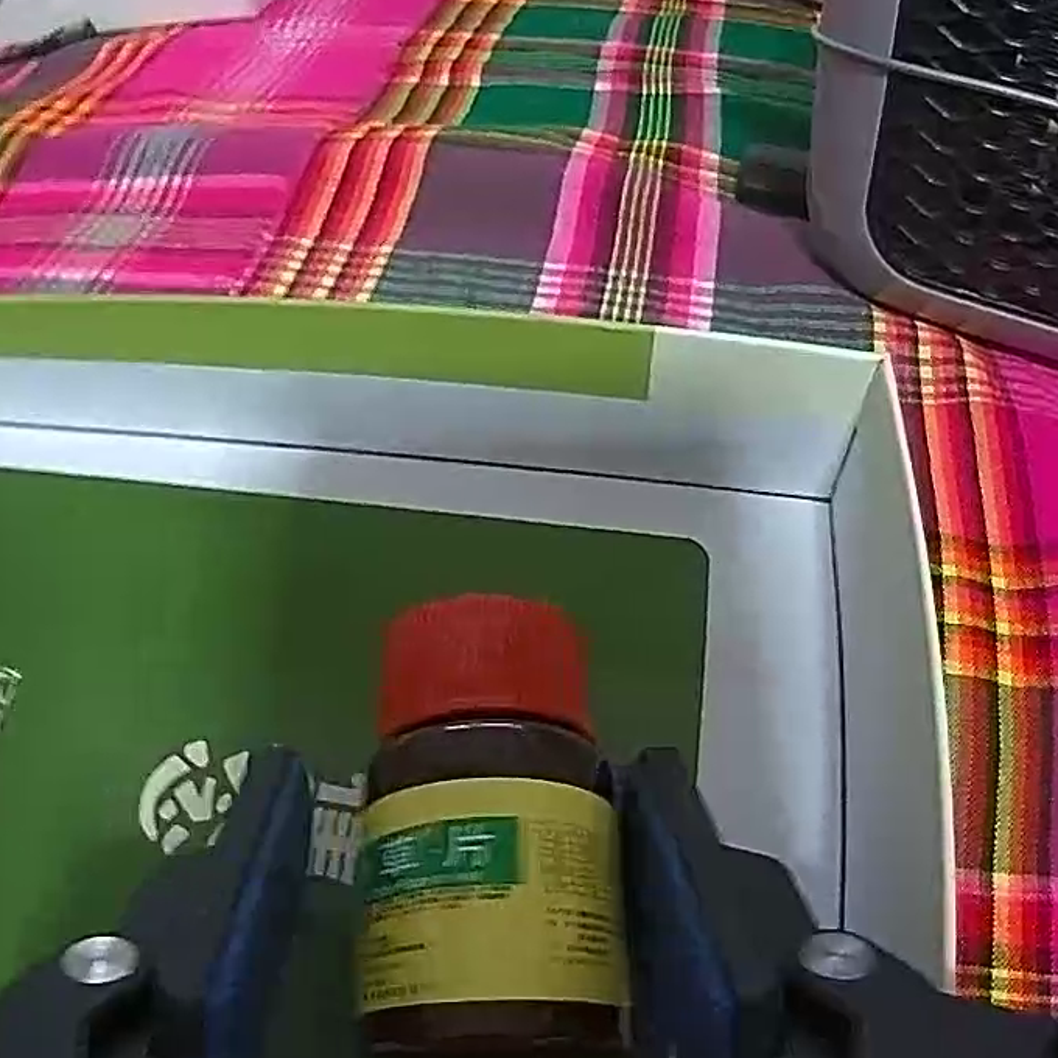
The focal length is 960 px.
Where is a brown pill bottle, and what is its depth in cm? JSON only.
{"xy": [493, 942], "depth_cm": 9.3}
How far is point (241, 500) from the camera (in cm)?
16.9
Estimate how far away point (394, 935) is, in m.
0.097
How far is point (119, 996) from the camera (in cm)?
7.1
